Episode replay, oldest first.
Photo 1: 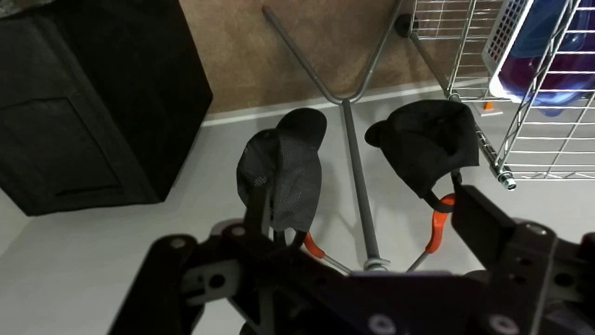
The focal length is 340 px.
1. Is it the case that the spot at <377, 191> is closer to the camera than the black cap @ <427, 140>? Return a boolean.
false
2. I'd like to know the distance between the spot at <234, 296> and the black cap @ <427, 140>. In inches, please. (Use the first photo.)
19.6
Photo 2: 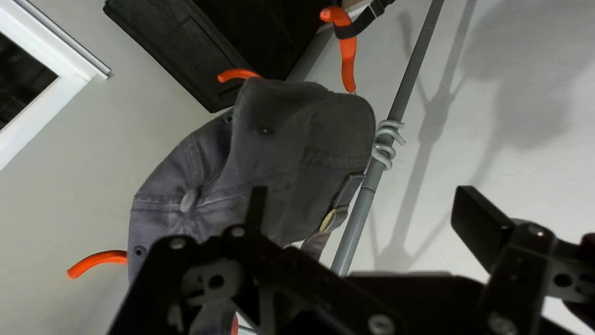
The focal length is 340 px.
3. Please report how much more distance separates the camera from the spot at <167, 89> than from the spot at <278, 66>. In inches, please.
14.1
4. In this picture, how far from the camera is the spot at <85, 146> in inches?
57.1
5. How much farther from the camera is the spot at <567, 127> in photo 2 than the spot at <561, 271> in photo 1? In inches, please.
18.9
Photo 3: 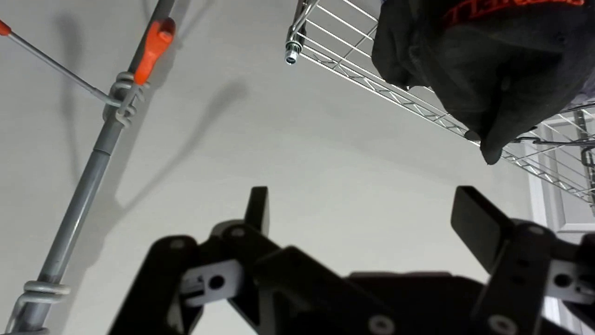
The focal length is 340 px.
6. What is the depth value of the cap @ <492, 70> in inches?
13.0
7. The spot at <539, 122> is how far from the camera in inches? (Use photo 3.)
12.9
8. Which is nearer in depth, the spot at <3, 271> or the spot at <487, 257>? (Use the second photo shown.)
spot at <487, 257>
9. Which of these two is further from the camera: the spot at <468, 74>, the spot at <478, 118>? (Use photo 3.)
spot at <478, 118>
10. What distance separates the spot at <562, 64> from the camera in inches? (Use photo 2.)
26.8
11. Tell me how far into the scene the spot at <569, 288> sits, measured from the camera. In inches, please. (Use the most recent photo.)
4.5
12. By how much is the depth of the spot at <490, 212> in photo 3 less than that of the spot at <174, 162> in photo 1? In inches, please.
42.2
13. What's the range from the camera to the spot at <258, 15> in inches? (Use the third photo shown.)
37.8
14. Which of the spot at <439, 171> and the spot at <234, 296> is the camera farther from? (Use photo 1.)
spot at <439, 171>
